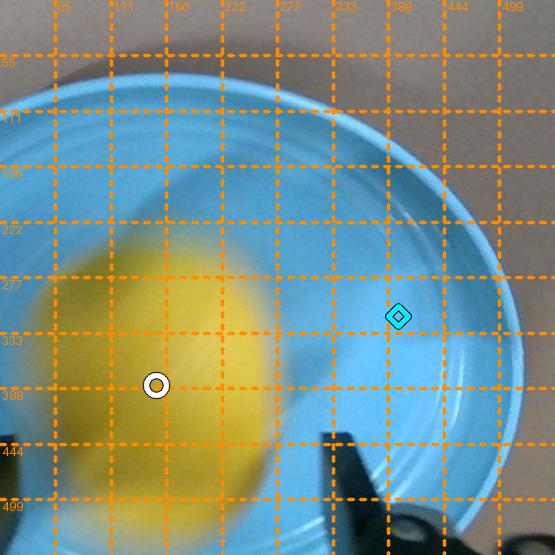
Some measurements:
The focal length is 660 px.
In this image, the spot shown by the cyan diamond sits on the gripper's right.
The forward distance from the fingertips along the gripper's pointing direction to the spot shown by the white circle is 3.8 cm.
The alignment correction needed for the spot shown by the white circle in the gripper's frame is 0.7 cm to the left and 0.3 cm up.
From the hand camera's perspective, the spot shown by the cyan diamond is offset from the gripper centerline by 2.5 cm up.
